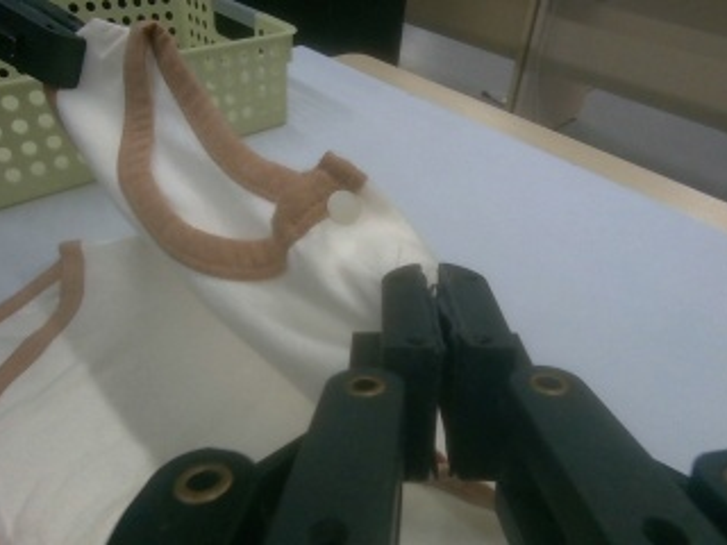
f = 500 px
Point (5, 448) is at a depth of 8.5 in.
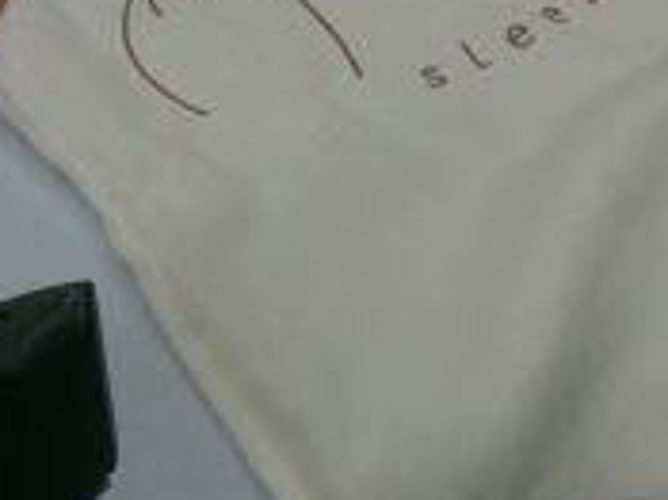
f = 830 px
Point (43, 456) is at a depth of 3.3 in.
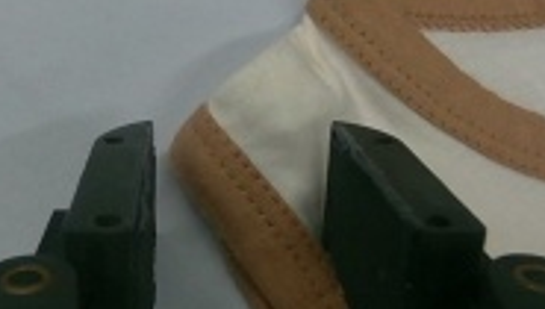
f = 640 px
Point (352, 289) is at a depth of 3.5 in.
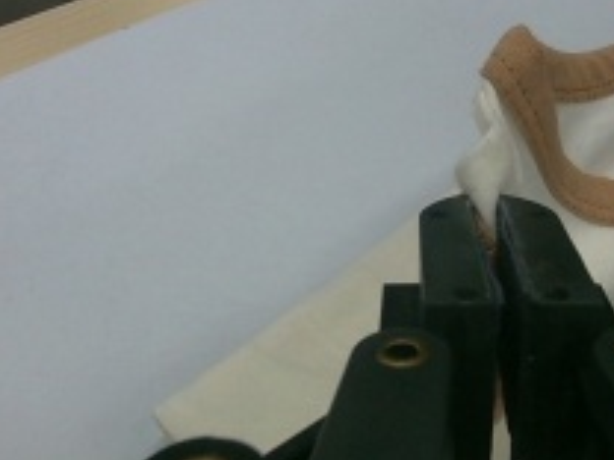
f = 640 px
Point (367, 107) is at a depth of 13.6 in.
